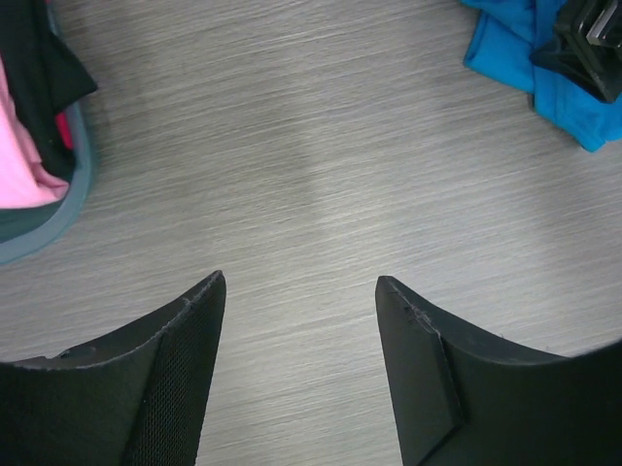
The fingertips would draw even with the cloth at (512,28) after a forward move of 254mm.
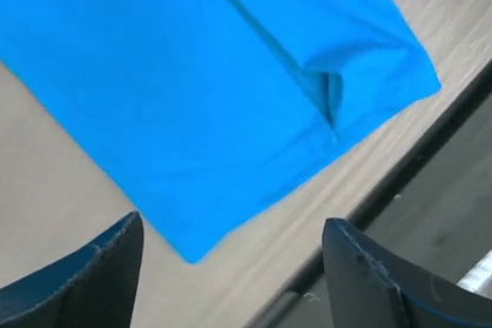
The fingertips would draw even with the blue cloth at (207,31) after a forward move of 181mm.
